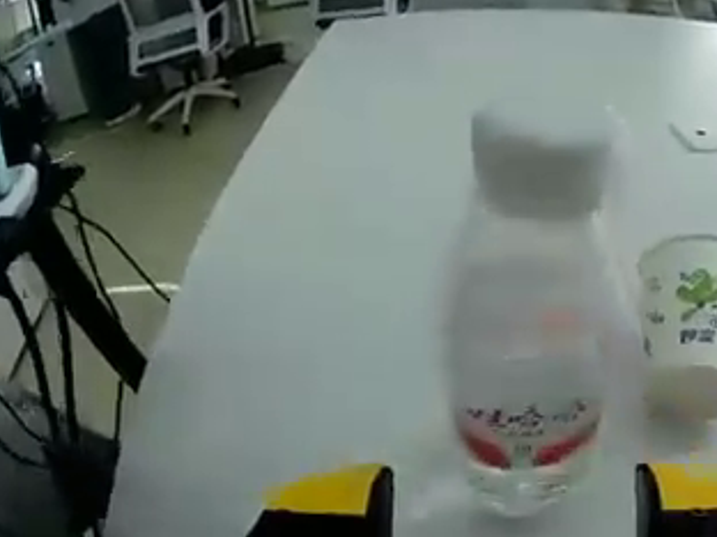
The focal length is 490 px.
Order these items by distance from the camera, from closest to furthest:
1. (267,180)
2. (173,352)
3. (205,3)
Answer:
1. (173,352)
2. (267,180)
3. (205,3)

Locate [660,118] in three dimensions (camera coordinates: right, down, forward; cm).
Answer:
(31.6, -16.7, 43.0)

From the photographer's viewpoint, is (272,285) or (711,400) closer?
(711,400)

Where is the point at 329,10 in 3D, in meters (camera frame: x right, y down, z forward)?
(-0.245, -1.390, 2.411)

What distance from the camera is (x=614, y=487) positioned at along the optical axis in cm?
18.3

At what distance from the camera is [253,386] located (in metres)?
0.273

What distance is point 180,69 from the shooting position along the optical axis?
2.678 m

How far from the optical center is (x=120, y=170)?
248.8 cm

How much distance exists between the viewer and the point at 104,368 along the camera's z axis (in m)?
1.415

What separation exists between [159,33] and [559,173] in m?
2.780

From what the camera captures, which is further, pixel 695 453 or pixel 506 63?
pixel 506 63

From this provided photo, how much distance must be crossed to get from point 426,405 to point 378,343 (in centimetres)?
5.2

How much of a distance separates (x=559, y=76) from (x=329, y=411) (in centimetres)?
50.1

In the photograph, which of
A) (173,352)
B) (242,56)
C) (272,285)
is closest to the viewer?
(173,352)

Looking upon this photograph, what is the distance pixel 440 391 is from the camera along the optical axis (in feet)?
0.810

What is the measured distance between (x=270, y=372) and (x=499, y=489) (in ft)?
0.508

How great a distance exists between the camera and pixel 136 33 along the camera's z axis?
227.3 cm

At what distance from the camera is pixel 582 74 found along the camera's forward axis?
1.768 feet

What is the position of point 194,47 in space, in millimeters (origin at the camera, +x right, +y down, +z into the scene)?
(-960, -1132, 2319)

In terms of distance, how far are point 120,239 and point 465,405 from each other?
2.149m

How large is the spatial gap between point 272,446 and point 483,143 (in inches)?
8.06

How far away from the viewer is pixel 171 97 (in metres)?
2.924

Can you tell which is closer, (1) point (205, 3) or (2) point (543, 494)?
(2) point (543, 494)
